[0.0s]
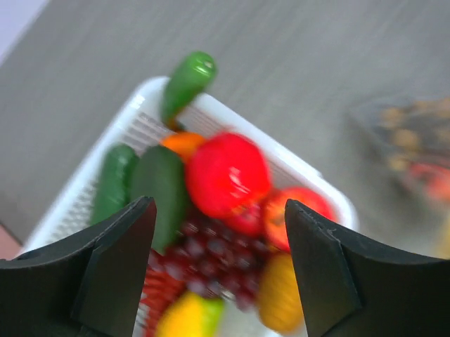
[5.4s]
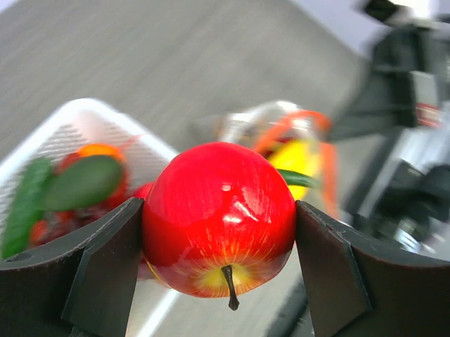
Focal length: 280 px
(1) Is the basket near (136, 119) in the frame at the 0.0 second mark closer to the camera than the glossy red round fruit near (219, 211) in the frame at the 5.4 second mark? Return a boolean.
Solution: False
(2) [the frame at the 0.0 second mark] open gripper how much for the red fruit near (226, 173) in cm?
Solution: About 7.7 cm
